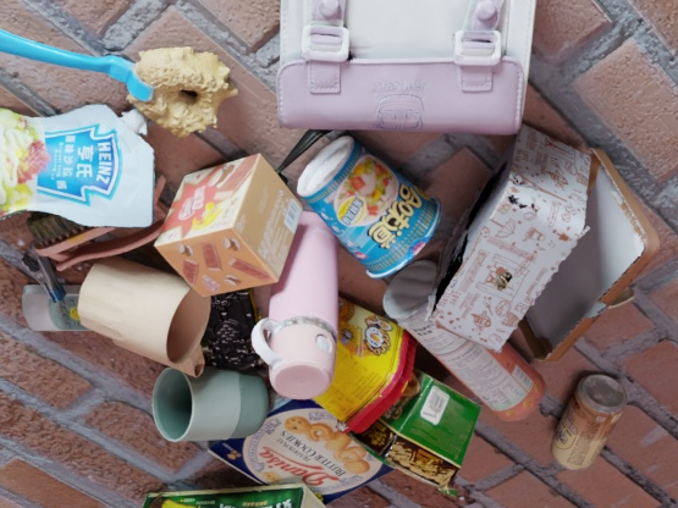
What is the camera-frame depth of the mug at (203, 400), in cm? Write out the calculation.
Edge pixels: (152, 403), (270, 403)
True span across the line of sight: about 13.1 cm
Span in pixels = 270 - 152 = 118 px
Focal length: about 1120 px
Depth = focal length * true span / span in pixels = 1120 * 13.1 / 118 = 124.3 cm
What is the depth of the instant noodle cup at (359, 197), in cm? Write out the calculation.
Edge pixels: (318, 152), (419, 253)
True span across the line of sight: about 13.2 cm
Span in pixels = sqrt((419 - 318)^2 + (253 - 152)^2) = 143 px
Depth = focal length * true span / span in pixels = 1120 * 13.2 / 143 = 103.4 cm
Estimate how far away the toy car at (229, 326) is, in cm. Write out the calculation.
Edge pixels: (240, 290), (240, 372)
True span across the line of sight: about 8.6 cm
Span in pixels = 372 - 290 = 82 px
Depth = focal length * true span / span in pixels = 1120 * 8.6 / 82 = 117.5 cm
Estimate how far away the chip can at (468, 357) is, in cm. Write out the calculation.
Edge pixels: (396, 273), (528, 415)
True span across the line of sight: about 20.7 cm
Span in pixels = sqrt((528 - 396)^2 + (415 - 273)^2) = 194 px
Depth = focal length * true span / span in pixels = 1120 * 20.7 / 194 = 119.5 cm
